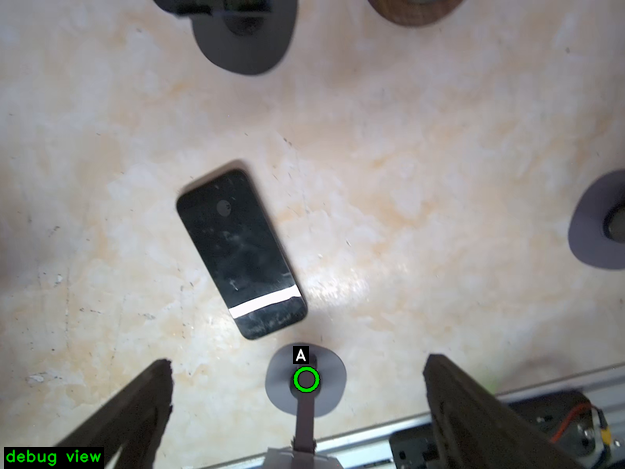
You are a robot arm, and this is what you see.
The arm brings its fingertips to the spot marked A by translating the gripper 0.01 m right, 0.14 m down and 0.10 m forward.
